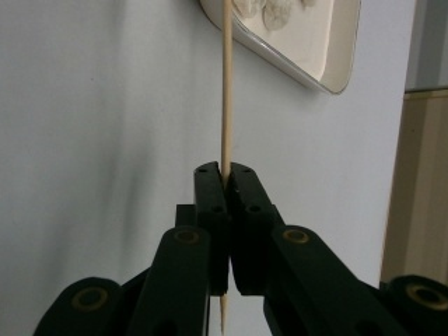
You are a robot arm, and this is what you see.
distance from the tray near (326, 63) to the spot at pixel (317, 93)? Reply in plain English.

My estimate is 0.023 metres.

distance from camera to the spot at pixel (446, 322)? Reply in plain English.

Its depth is about 0.052 metres.

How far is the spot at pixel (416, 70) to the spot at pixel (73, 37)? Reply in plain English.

Estimated: 1.410 metres.

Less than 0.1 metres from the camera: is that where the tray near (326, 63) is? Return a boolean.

False

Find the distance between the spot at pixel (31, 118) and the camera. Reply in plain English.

The depth is 0.089 metres.

